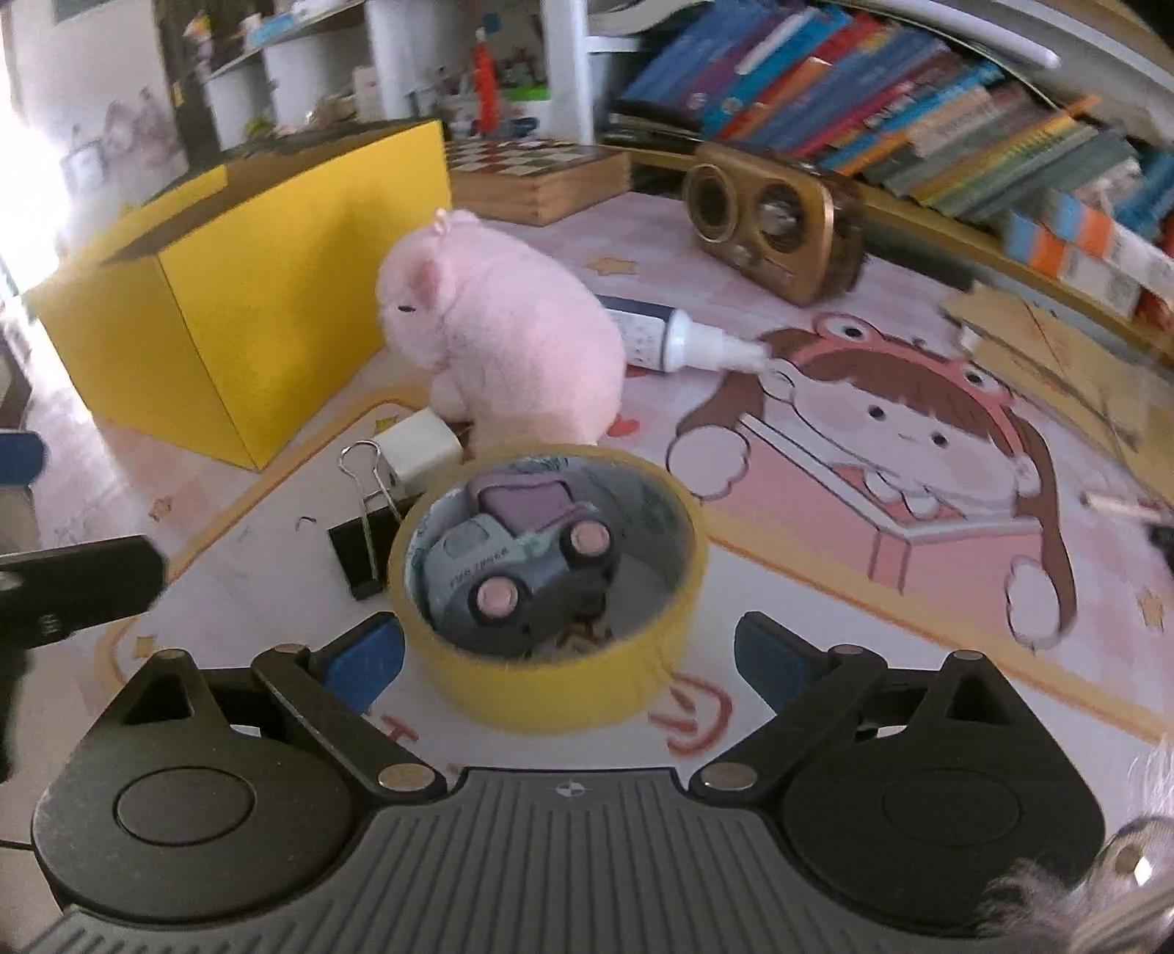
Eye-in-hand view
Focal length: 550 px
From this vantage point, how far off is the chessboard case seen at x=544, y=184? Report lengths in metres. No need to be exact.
0.41

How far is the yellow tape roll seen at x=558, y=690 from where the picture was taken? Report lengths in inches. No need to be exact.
5

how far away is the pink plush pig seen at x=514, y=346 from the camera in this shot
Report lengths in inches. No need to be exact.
7

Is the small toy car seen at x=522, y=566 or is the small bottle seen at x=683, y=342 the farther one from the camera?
small bottle

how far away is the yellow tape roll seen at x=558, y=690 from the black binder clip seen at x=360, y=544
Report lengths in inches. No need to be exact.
4

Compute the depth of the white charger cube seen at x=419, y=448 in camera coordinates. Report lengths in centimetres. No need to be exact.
20

